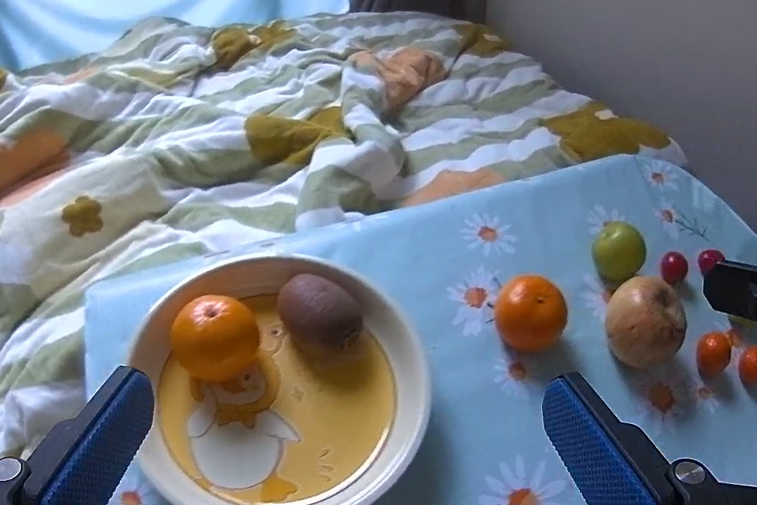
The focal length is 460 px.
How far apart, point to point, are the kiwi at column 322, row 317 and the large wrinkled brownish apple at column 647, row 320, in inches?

9.3 in

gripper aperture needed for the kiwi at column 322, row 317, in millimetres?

62 mm

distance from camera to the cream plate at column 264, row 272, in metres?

0.343 m

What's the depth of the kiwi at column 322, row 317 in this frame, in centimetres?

30.1 cm

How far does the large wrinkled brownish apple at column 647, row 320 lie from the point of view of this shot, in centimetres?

28.3 cm

